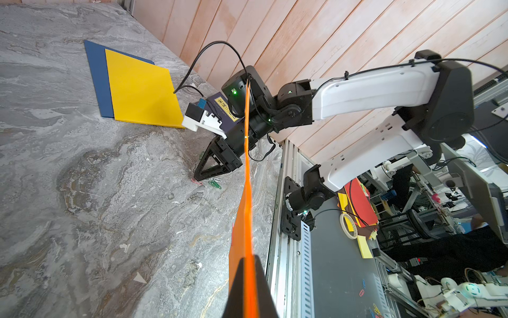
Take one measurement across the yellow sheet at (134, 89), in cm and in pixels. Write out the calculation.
Physical size ~ 15.2 cm
Edges: (111, 93), (172, 85)
Apparent size = sqrt((172 - 111)**2 + (93 - 85)**2) = 62 px
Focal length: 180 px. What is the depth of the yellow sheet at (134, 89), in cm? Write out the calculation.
Distance from the camera = focal length * physical size / apparent size = 180 * 15.2 / 62 = 44.1 cm
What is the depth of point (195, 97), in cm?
54.1
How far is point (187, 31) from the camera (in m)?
0.61
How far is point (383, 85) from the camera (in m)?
0.29
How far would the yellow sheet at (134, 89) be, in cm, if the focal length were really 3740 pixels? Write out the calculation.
Distance from the camera = focal length * physical size / apparent size = 3740 * 15.2 / 62 = 916.9 cm
